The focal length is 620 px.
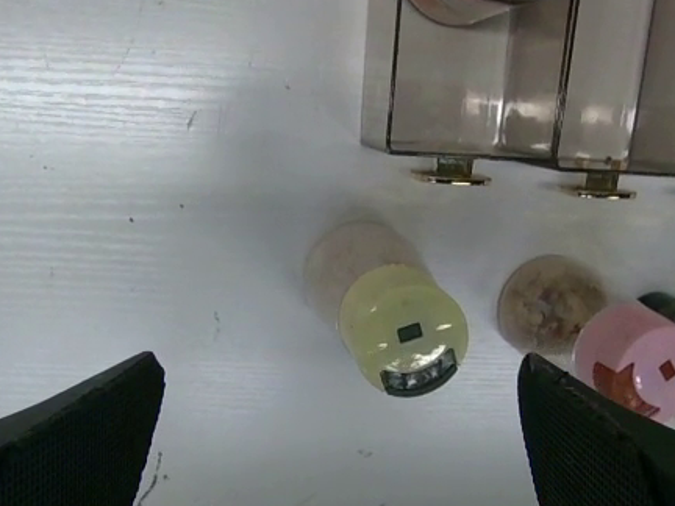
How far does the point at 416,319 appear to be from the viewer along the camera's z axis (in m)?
0.235

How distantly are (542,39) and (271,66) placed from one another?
0.145m

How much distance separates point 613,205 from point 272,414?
9.18 inches

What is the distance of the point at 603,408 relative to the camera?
101 millimetres

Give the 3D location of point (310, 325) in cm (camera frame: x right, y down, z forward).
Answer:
(-1.5, 4.1, 34.1)

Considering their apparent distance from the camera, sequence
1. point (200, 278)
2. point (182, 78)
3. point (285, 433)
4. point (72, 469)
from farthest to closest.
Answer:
point (285, 433)
point (200, 278)
point (182, 78)
point (72, 469)

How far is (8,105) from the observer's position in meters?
0.294

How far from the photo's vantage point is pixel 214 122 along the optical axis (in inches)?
12.24

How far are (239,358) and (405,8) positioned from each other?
0.665 feet

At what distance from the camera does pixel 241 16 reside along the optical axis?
30.3 cm

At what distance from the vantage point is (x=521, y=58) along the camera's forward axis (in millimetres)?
329

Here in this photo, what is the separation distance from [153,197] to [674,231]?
0.992 ft

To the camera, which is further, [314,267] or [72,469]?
[314,267]

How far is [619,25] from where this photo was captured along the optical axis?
334 millimetres

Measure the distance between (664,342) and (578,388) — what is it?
6.81 inches

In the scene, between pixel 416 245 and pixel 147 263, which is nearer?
pixel 147 263

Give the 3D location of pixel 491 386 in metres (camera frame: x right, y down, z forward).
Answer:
(0.094, 0.082, 0.368)

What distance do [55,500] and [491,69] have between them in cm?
29.6

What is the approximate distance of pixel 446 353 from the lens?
0.240 meters

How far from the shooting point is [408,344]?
237mm

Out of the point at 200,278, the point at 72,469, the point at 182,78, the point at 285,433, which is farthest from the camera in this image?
the point at 285,433

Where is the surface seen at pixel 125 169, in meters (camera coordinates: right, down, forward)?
(-0.104, -0.041, 0.309)

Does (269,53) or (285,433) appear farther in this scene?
(285,433)
